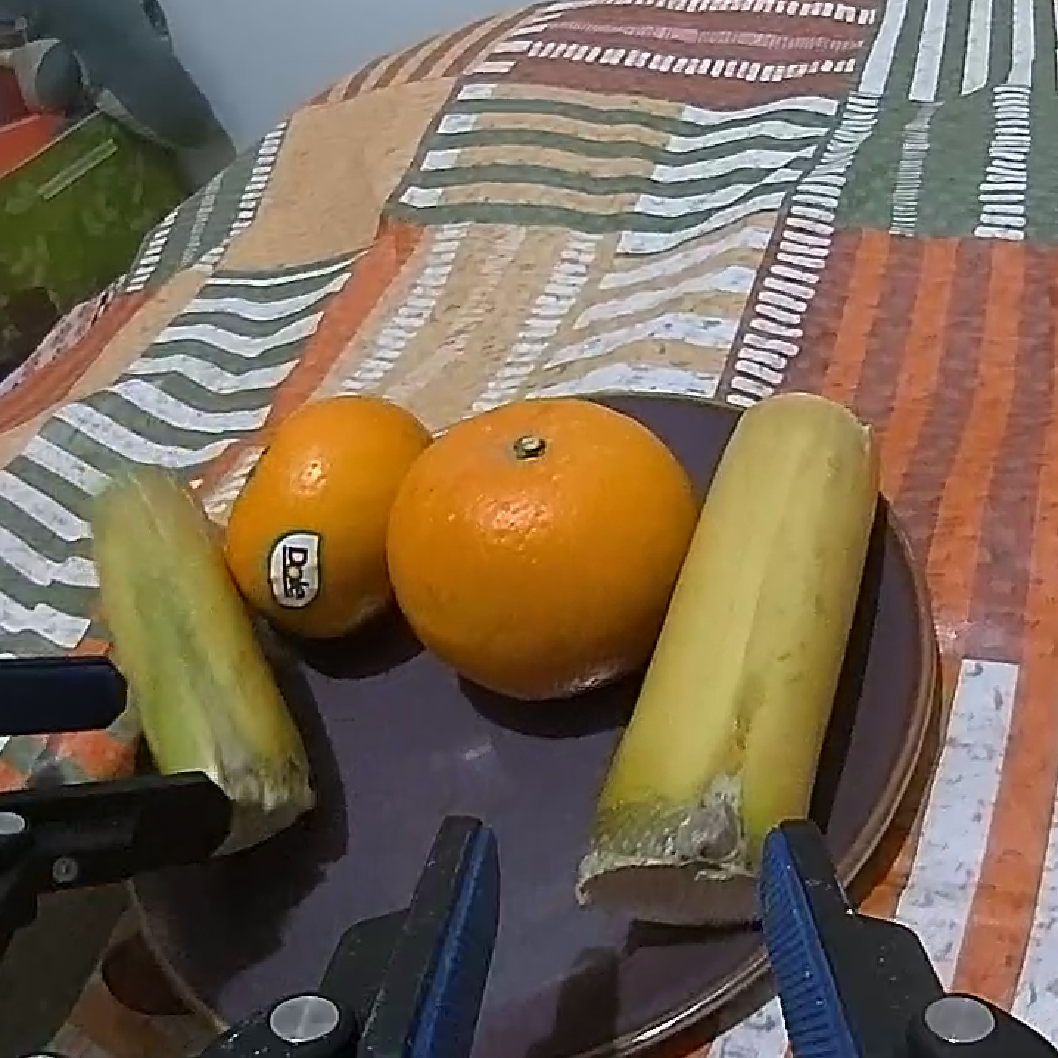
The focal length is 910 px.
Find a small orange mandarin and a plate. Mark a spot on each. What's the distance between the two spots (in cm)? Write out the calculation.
Small orange mandarin: pixel (308, 520), depth ≈ 20.1 cm
Plate: pixel (407, 746), depth ≈ 21.1 cm
Gap across the image ≈ 5.7 cm
Depth gap = 21.1 − 20.1 = 1.0 cm
Straight-line distance = √(gap across the image² + depth gap²) = √(5.7² + 1.0²) = 5.8 cm
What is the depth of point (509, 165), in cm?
38.2
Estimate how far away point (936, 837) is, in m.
0.159
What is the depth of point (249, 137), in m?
1.360
